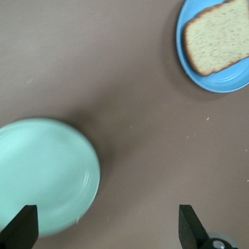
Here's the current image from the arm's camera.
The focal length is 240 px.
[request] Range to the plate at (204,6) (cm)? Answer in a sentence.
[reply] The camera is separated from the plate at (204,6) by 41.1 cm.
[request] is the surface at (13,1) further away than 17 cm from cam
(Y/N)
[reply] Y
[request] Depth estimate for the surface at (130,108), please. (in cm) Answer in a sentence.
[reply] In camera coordinates, the surface at (130,108) has a depth of 42.3 cm.
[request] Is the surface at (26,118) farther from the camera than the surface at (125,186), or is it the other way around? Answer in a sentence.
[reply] Of the surface at (26,118) and the surface at (125,186), the more distant from the viewpoint is the surface at (125,186).
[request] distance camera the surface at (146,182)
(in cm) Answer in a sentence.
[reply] The surface at (146,182) sits 46.8 cm from the camera.
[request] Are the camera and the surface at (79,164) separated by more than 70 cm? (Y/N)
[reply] N
